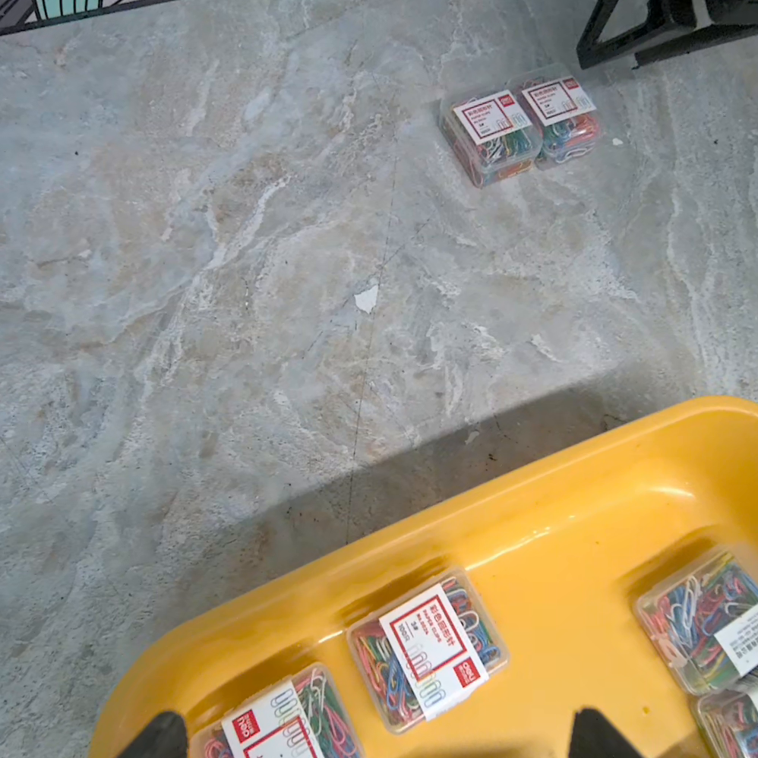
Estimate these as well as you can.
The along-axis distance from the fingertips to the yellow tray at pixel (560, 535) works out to 17.6 cm.
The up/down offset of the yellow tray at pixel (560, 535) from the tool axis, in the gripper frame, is 9.1 cm down.
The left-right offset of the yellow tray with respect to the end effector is 10.6 cm to the right.
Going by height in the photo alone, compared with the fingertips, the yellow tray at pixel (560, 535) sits higher.
